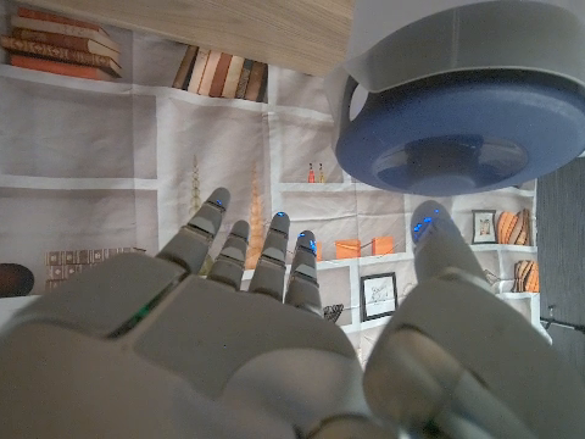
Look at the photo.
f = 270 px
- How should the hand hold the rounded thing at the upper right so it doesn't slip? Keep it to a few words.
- Grip its sides firmly, keep it steady.
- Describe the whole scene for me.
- A grey robot hand with its fingers extended reaches into view from the bottom, with a large pale object with a rounded blue end at the upper right. Behind them is a wrinkled fabric backdrop printed with white shelves holding books, ornaments and framed pictures. A strip of light wood runs along the top, and a dark surface shows at the right edge.
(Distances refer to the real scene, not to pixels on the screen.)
- If I drew a straight line from point 472,82 to point 369,223, how long would it be? Reply in plain English.
- I get 518 millimeters.
- The point at 468,128 is how far from point 195,77? Reply in plain English.
- Somewhere around 481 millimeters.
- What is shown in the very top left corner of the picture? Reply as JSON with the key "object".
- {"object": "stack of books"}
- Is point 432,142 nearer than 100 millimeters to the camera or not? Write 1 for yes and 0 for no.
- 0
- Q: distance between point 432,142 and point 218,94? Reply in plain English.
- approx 458 millimeters
